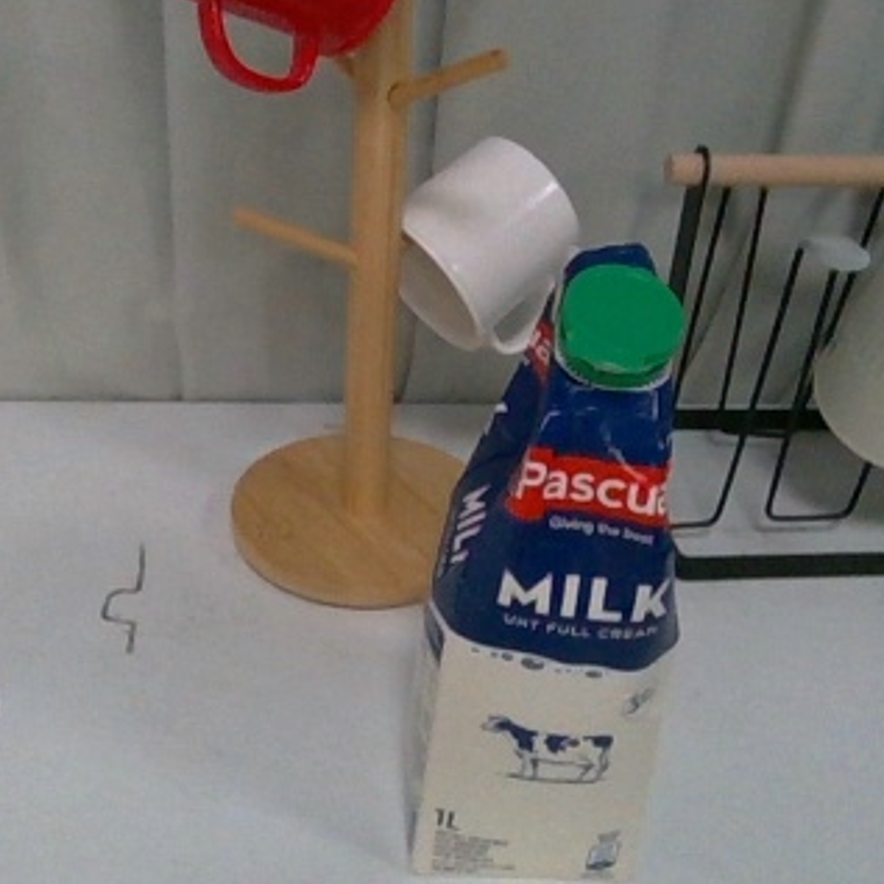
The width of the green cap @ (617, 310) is three centimetres.
